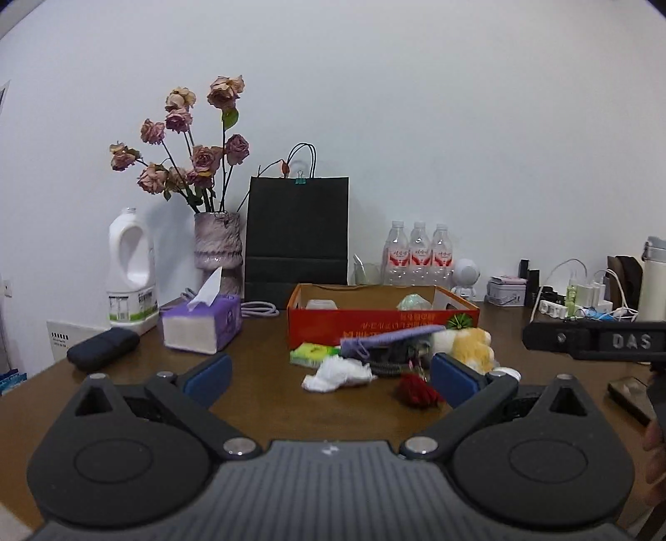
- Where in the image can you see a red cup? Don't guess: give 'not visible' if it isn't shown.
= not visible
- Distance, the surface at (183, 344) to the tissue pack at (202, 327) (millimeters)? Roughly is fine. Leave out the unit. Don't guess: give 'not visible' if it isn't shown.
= 50
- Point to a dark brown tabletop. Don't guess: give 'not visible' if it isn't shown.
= (258, 400)
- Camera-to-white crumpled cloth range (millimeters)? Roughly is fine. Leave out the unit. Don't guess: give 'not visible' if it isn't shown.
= 363
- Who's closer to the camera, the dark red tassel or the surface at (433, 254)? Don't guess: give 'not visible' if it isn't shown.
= dark red tassel
